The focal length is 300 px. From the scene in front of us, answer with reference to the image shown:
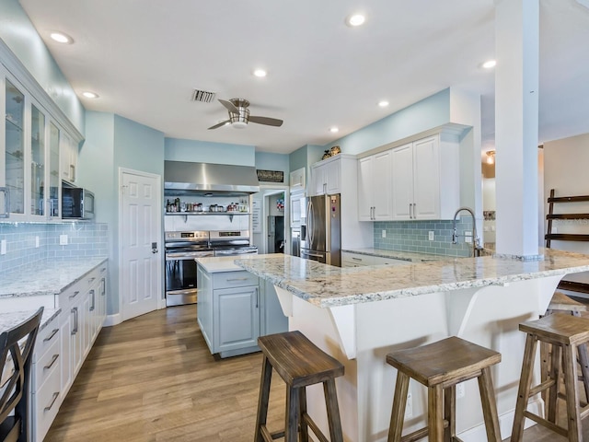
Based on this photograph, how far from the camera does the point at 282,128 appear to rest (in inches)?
181

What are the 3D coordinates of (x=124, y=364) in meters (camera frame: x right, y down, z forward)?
(-1.56, 1.32, 2.79)

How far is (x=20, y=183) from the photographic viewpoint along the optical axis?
6.88 ft

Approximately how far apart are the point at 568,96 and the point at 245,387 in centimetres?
455

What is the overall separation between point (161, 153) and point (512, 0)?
447 centimetres

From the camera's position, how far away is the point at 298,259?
2.09 meters

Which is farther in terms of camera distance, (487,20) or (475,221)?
(475,221)

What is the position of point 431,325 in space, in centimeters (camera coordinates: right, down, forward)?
(69, 53, 154)

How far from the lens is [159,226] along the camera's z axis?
467cm

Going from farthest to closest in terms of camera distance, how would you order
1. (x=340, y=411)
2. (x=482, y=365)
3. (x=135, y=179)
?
(x=135, y=179)
(x=340, y=411)
(x=482, y=365)

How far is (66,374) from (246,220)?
3841mm

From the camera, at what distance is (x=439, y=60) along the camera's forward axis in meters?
2.66

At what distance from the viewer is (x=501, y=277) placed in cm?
134

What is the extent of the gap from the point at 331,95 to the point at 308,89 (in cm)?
30

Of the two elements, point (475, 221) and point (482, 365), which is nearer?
point (482, 365)

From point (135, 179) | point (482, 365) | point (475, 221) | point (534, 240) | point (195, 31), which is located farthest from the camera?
point (135, 179)

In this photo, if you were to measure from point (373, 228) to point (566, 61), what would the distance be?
9.74 ft

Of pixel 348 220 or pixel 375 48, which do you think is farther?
pixel 348 220

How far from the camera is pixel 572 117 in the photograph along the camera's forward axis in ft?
13.6

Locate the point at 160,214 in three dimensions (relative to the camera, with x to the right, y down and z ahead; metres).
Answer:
(-2.07, -0.11, 4.70)

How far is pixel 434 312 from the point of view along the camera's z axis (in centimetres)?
155

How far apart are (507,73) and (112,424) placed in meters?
3.38

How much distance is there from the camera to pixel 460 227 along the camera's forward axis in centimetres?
357
